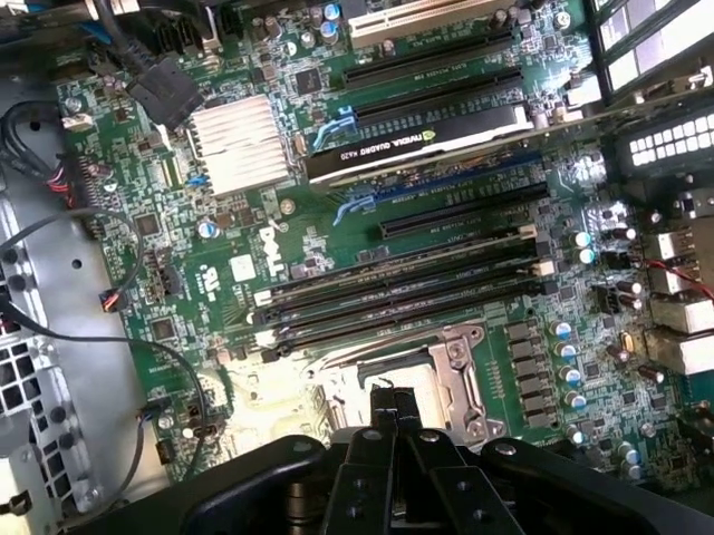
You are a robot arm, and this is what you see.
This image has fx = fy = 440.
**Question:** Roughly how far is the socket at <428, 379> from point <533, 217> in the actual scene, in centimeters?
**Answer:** 10.5

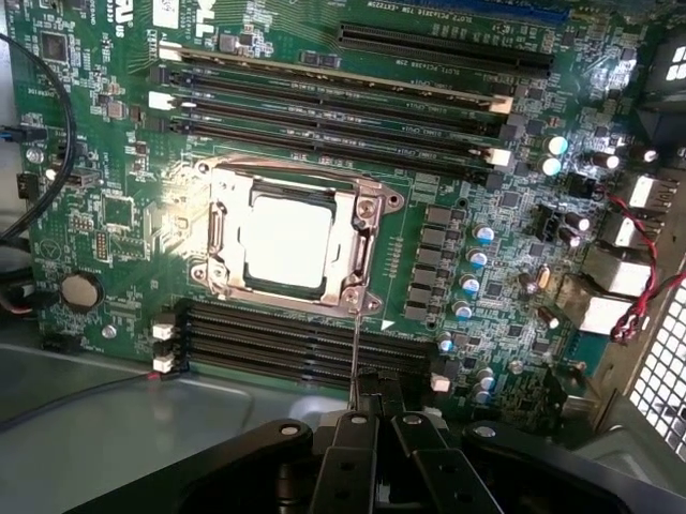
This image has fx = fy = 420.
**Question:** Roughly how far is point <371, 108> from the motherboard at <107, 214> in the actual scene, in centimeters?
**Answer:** 14.8

